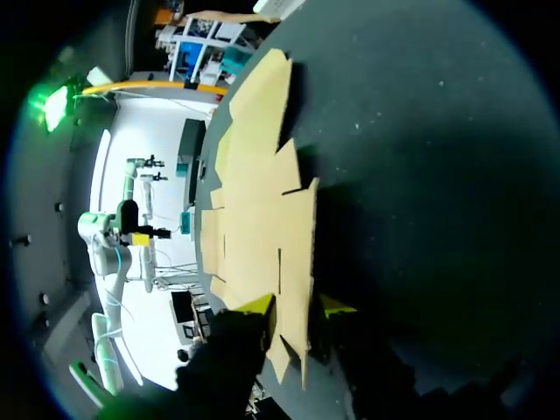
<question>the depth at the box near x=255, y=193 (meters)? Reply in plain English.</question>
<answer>The scene depth at the box near x=255, y=193 is 0.195 m.</answer>
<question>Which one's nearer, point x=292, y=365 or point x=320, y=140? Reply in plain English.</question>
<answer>Measured from the camera, the closer of point x=292, y=365 and point x=320, y=140 is point x=320, y=140.</answer>
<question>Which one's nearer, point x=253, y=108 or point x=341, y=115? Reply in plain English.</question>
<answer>In the comparison between point x=253, y=108 and point x=341, y=115, the closer to the camera is point x=341, y=115.</answer>
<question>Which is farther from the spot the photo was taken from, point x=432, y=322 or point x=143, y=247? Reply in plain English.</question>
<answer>For point x=432, y=322 versus point x=143, y=247, the deeper object is point x=143, y=247.</answer>
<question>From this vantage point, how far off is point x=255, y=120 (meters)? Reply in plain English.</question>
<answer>In this image, the depth of point x=255, y=120 is roughly 0.200 m.</answer>
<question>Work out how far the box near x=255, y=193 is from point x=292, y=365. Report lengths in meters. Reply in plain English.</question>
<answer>From the box near x=255, y=193 to point x=292, y=365 it is 0.187 m.</answer>
